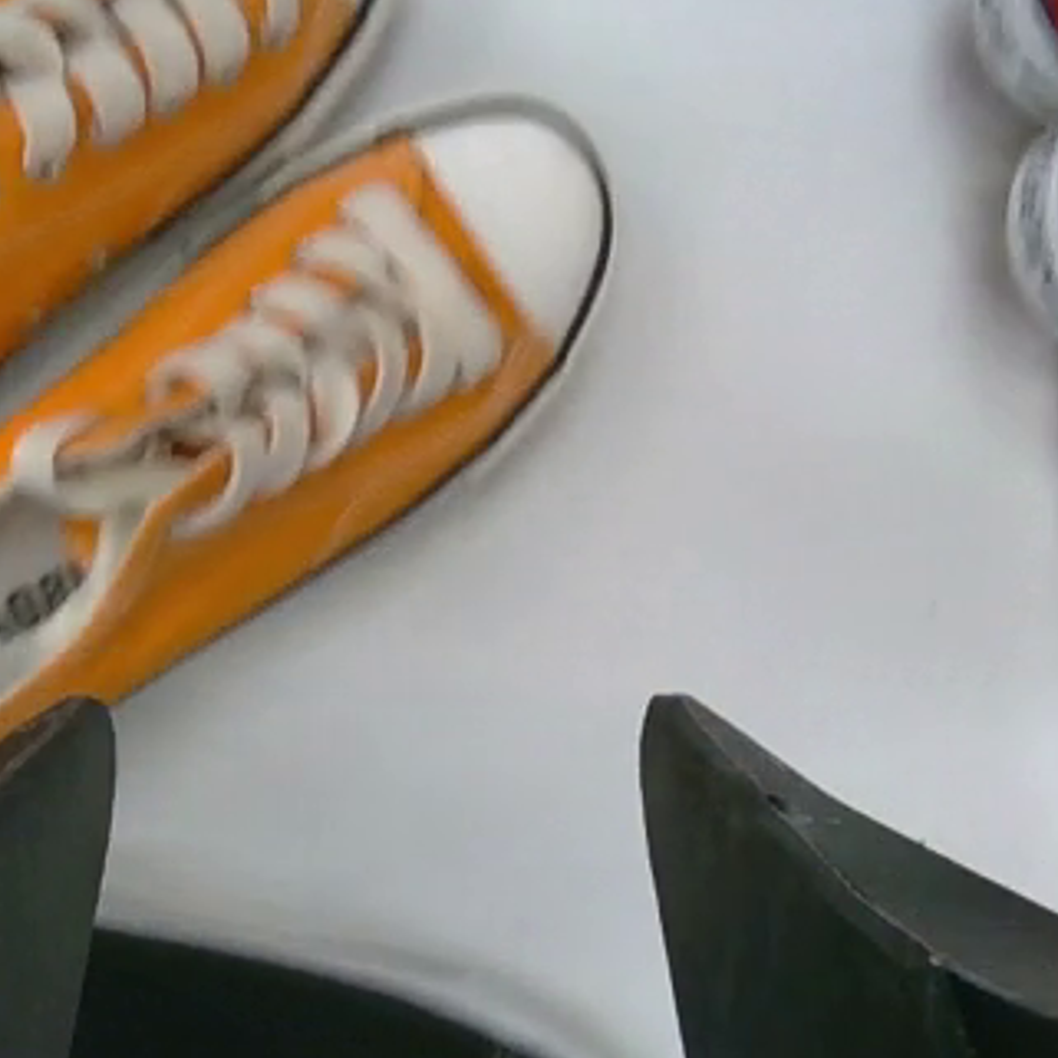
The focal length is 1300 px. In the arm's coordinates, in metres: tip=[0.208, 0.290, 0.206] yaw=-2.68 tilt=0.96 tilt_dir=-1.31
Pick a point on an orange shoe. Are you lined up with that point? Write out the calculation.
Orange shoe: at (163, 21)
Going straight down, the gripper lands at: (172, 676)
Error right in the picture ≈ -0.012 m
Error up in the picture ≈ 0.144 m
Picture right, in the arm's axes = (cos(yaw), sin(yaw)) = (cos(-2.68), sin(-2.68)) = (-0.895, -0.445)
Picture up, in the arm's axes = (-sin(yaw), cos(yaw)) = (0.445, -0.895)
Move = error right × picture right + error up × picture up = -0.012 × (-0.895, -0.445) + 0.144 × (0.445, -0.895) = (0.075, -0.124) m
Target = tip + move = (0.208, 0.290) + (0.075, -0.124) = (0.283, 0.166) m
Length of the move = √(0.075² + (-0.124)²) = 0.145 m
Lined up (within 0.02 m)? 0.145 ≥ 0.02, so no
